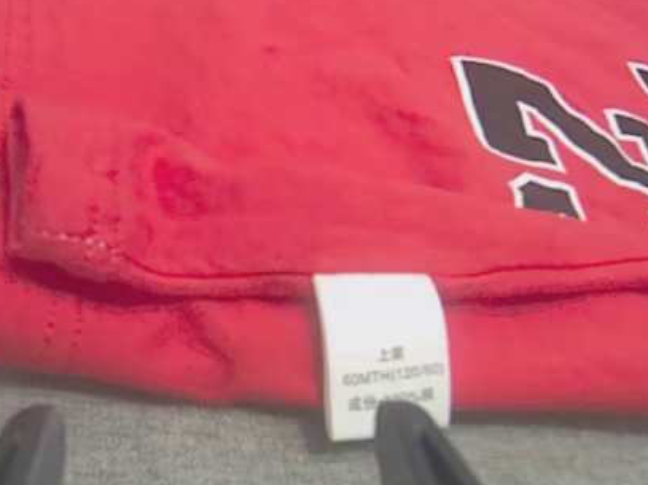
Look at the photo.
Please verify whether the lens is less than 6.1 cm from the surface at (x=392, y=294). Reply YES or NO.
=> NO
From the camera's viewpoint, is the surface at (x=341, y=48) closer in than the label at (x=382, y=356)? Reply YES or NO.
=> NO
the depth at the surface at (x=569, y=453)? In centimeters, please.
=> 17.3 cm
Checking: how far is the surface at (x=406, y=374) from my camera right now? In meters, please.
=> 0.146 m
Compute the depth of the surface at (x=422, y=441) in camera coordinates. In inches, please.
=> 3.6 in
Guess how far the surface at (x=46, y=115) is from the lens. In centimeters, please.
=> 13.3 cm
